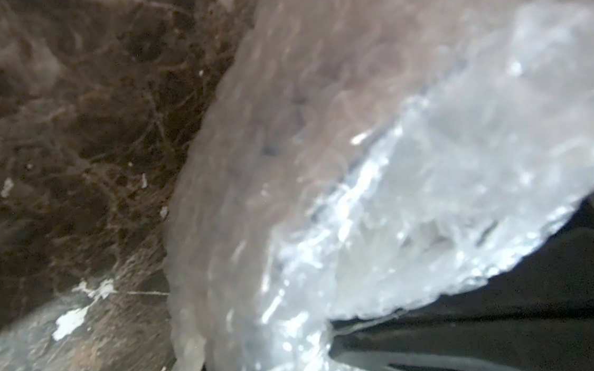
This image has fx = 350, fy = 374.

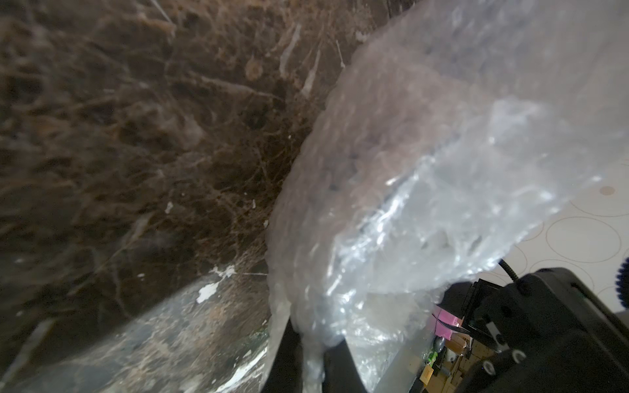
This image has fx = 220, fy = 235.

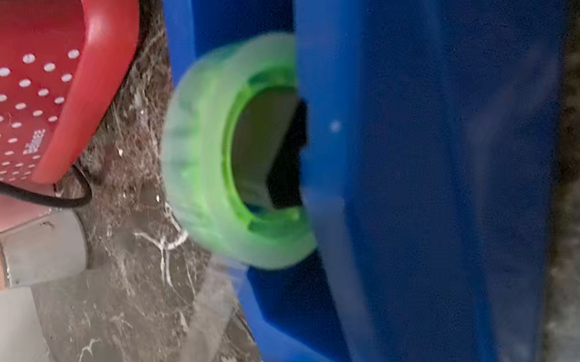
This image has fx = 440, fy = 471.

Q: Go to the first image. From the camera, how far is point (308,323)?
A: 7.3 centimetres
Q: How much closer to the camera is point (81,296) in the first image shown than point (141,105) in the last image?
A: 16.3 centimetres
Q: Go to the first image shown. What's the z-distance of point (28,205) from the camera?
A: 7.9 centimetres
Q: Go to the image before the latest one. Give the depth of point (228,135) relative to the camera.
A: 9.2 centimetres
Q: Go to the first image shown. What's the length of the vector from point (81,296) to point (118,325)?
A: 1.9 centimetres
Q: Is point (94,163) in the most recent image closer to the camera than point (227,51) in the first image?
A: no
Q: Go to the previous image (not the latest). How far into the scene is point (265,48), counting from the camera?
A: 9.4 centimetres
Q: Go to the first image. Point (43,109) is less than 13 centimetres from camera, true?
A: yes
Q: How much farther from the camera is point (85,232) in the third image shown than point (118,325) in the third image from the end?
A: 28.3 centimetres
